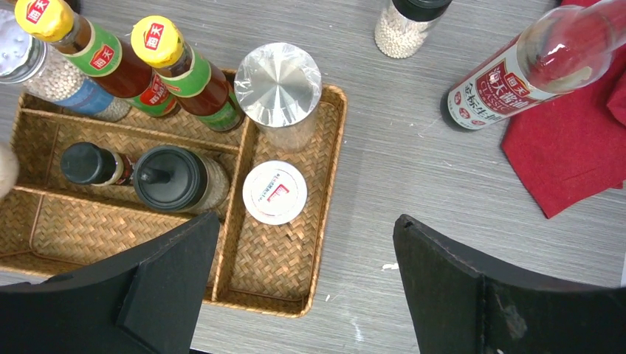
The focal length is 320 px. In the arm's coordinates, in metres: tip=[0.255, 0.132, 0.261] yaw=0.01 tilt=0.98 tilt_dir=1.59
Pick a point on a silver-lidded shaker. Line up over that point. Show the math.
Silver-lidded shaker: at (279, 77)
Spot straight below the gripper: (307, 216)
Gap right in the picture ≈ -0.021 m
Gap up in the picture ≈ 0.109 m
Picture right, in the arm's axes = (cos(yaw), sin(yaw)) = (cos(0.01), sin(0.01)) = (1.000, 0.010)
Picture up, in the arm's axes = (-sin(yaw), cos(yaw)) = (-0.010, 1.000)
Move = gap right × picture right + gap up × picture up = -0.021 × (1.000, 0.010) + 0.109 × (-0.010, 1.000) = (-0.022, 0.109) m
Goal = tip + move = (0.255, 0.132) + (-0.022, 0.109) = (0.233, 0.241) m
Distance to move = √((-0.022)² + 0.109²) = 0.111 m
Already lined up (within 0.02 m)? 0.111 ≥ 0.02, so no
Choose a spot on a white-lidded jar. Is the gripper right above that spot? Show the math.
White-lidded jar: at (274, 184)
Spot straight below the gripper: (307, 216)
Gap right in the picture ≈ -0.030 m
Gap up in the picture ≈ 0.030 m
Picture right, in the arm's axes = (cos(yaw), sin(yaw)) = (cos(0.01), sin(0.01)) = (1.000, 0.010)
Picture up, in the arm's axes = (-sin(yaw), cos(yaw)) = (-0.010, 1.000)
Move = gap right × picture right + gap up × picture up = -0.030 × (1.000, 0.010) + 0.030 × (-0.010, 1.000) = (-0.030, 0.030) m
Goal = tip + move = (0.255, 0.132) + (-0.030, 0.030) = (0.225, 0.162) m
Distance to move = √((-0.030)² + 0.030²) = 0.042 m
Lined up (within 0.02 m)? 0.042 ≥ 0.02, so no
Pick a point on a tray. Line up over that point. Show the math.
Tray: at (70, 224)
Spot straight below the gripper: (307, 216)
Gap right in the picture ≈ -0.296 m
Gap up in the picture ≈ -0.010 m
Picture right, in the arm's axes = (cos(yaw), sin(yaw)) = (cos(0.01), sin(0.01)) = (1.000, 0.010)
Picture up, in the arm's axes = (-sin(yaw), cos(yaw)) = (-0.010, 1.000)
Move = gap right × picture right + gap up × picture up = -0.296 × (1.000, 0.010) + (-0.010) × (-0.010, 1.000) = (-0.296, -0.013) m
Goal = tip + move = (0.255, 0.132) + (-0.296, -0.013) = (-0.041, 0.119) m
Distance to move = √((-0.296)² + (-0.013)²) = 0.296 m
Already lined up (within 0.02 m)? 0.296 ≥ 0.02, so no
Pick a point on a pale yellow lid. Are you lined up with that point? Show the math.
Pale yellow lid: at (155, 37)
Spot straight below the gripper: (307, 216)
Gap right in the picture ≈ -0.101 m
Gap up in the picture ≈ 0.122 m
Picture right, in the arm's axes = (cos(yaw), sin(yaw)) = (cos(0.01), sin(0.01)) = (1.000, 0.010)
Picture up, in the arm's axes = (-sin(yaw), cos(yaw)) = (-0.010, 1.000)
Move = gap right × picture right + gap up × picture up = -0.101 × (1.000, 0.010) + 0.122 × (-0.010, 1.000) = (-0.102, 0.121) m
Goal = tip + move = (0.255, 0.132) + (-0.102, 0.121) = (0.153, 0.253) m
Distance to move = √((-0.102)² + 0.121²) = 0.158 m
Lined up (within 0.02 m)? 0.158 ≥ 0.02, so no
